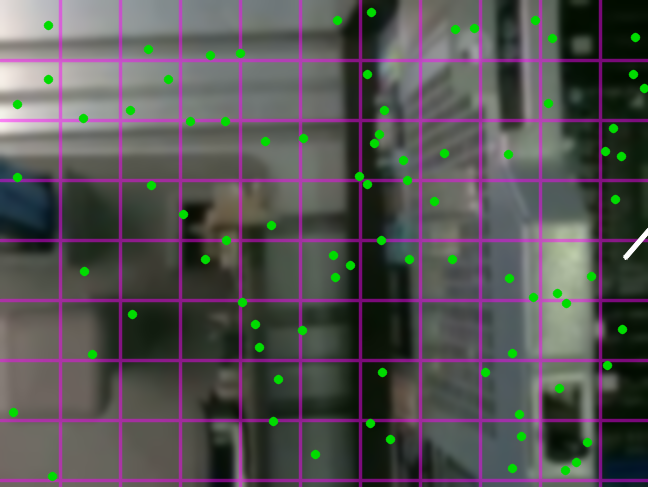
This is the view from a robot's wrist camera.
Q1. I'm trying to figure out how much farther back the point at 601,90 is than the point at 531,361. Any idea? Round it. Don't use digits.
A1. six inches

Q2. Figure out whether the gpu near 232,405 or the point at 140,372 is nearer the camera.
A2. the gpu near 232,405

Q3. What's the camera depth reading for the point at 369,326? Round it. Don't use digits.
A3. fourteen inches

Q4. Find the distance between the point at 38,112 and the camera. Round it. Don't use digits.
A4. fourteen inches

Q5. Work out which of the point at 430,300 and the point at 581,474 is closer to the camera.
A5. the point at 581,474

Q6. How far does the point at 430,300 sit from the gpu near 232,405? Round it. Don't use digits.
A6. three inches

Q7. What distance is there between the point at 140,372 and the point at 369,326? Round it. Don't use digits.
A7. four inches

